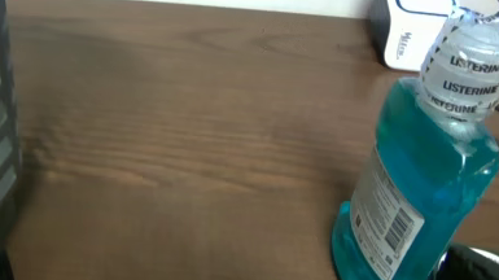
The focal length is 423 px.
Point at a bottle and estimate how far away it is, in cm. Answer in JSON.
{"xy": [433, 198], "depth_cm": 18.6}
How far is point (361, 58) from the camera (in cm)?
50.5
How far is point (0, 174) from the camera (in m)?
0.234
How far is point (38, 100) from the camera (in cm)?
38.7
